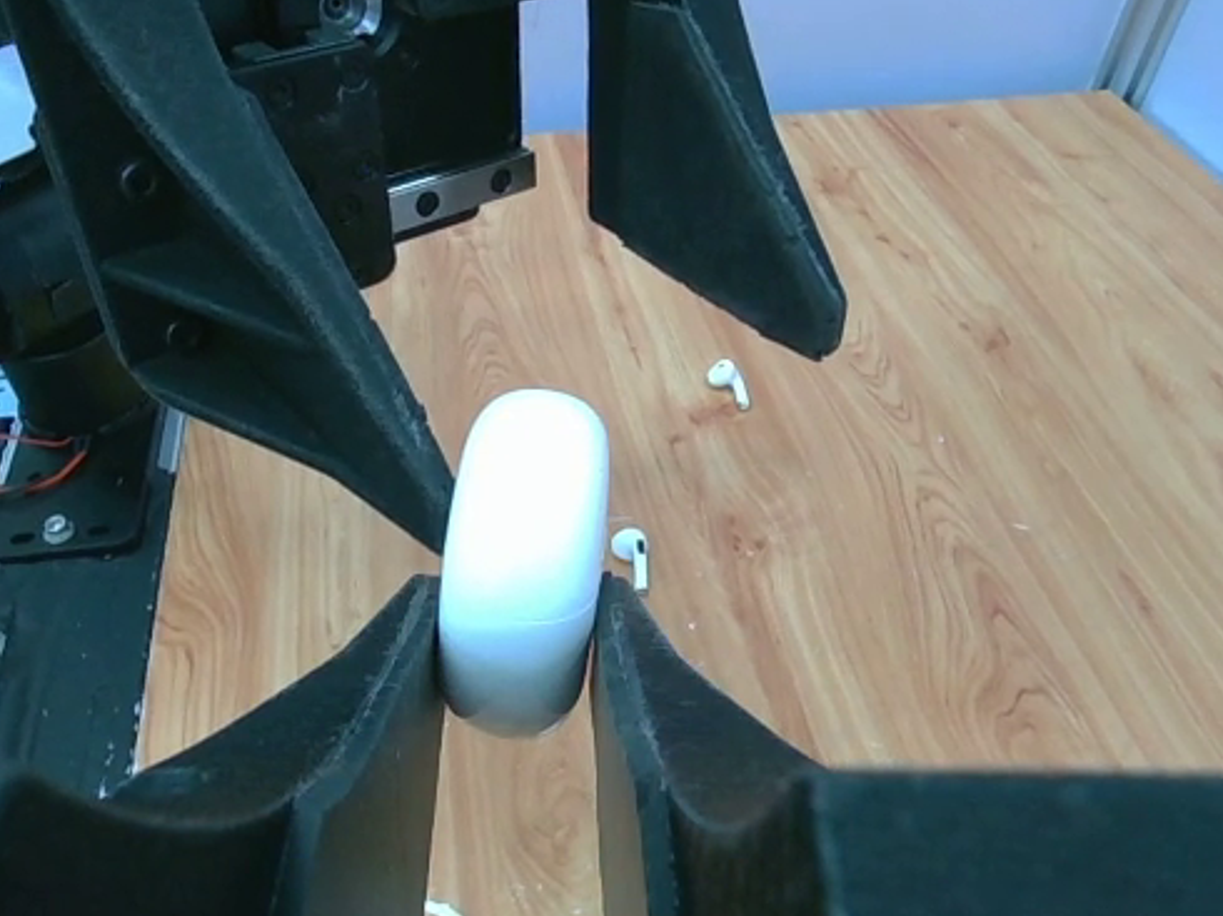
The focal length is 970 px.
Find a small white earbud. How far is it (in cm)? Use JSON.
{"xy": [627, 542], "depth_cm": 45.1}
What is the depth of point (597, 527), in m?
0.124
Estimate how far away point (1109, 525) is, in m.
0.470
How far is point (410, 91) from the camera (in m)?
0.204
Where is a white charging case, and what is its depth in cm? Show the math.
Position in the image: (527, 522)
Edges: (503, 735), (541, 390)
Size in pixels = sqrt((541 - 503)**2 + (735 - 390)**2) = 347 px
Physical size ~ 4.6 cm
Depth = focal length * physical size / size in pixels = 970 * 4.6 / 347 = 12.9 cm
